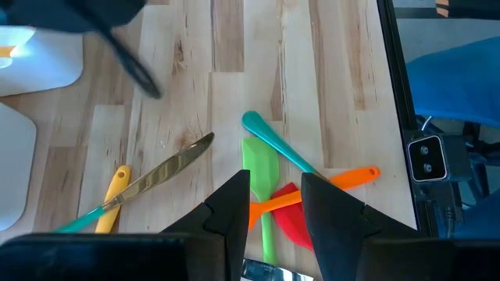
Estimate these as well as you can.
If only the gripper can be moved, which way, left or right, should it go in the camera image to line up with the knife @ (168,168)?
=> Left.
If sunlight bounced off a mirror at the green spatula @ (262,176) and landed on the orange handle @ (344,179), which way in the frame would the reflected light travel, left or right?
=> Right.
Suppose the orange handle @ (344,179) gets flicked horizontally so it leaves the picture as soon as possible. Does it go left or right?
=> Right.
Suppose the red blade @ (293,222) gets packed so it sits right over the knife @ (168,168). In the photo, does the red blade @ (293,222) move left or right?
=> Left.
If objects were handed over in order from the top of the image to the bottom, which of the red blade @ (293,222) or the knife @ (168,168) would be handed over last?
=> The red blade.
